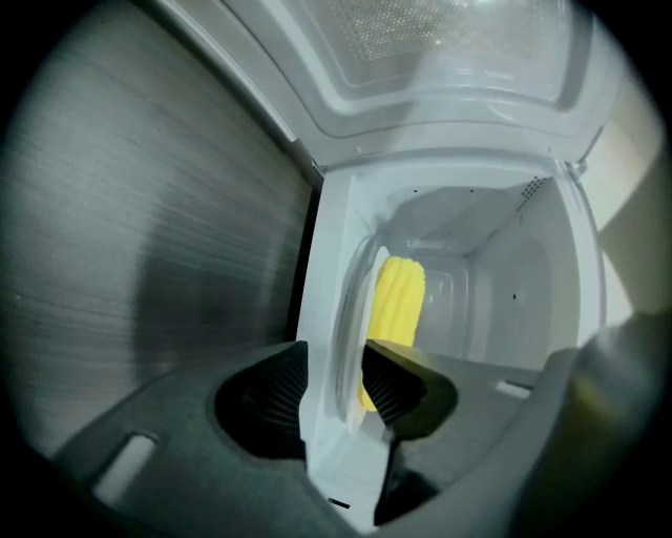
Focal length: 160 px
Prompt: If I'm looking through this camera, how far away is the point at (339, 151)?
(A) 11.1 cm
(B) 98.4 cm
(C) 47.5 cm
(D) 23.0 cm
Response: A

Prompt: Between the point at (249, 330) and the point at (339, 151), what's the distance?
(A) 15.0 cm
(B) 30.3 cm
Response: A

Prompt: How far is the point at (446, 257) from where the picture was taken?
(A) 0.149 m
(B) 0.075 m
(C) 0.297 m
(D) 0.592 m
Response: C

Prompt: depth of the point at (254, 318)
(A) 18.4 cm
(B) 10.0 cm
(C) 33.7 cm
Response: B

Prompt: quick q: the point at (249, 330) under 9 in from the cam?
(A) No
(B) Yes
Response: B

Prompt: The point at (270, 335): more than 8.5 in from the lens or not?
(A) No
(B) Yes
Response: A

